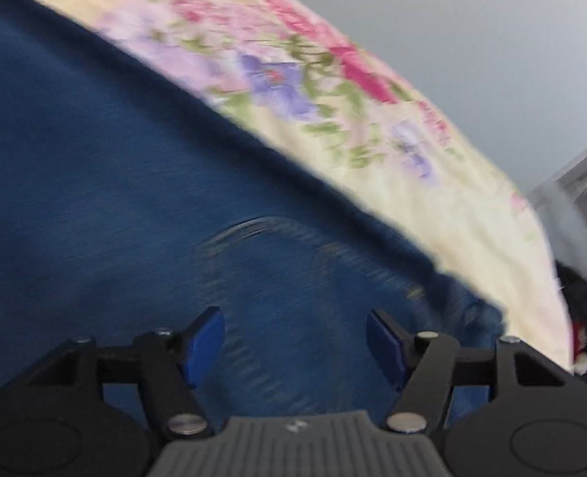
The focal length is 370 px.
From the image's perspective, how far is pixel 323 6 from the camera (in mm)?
1388

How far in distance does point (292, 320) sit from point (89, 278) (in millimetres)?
126

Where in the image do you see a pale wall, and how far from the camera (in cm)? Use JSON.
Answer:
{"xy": [477, 6], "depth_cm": 119.1}

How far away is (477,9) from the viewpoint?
119.9 centimetres

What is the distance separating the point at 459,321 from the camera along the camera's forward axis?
27.4 cm

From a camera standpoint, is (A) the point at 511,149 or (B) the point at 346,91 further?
(A) the point at 511,149

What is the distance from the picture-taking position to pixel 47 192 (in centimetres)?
17.3

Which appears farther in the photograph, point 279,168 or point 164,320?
point 279,168

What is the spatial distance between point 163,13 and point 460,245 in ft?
1.361

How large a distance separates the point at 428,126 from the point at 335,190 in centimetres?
32.5

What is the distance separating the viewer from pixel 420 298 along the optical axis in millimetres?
281

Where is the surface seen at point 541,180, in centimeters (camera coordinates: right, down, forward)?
(127.9, -29.1, 160.2)

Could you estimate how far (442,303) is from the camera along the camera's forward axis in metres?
0.281

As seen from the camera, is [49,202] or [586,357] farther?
[586,357]

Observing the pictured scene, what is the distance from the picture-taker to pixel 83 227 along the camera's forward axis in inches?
6.99

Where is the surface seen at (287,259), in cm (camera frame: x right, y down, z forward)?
(-0.4, 1.4, 25.9)

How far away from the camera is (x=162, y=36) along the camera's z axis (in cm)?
30.7
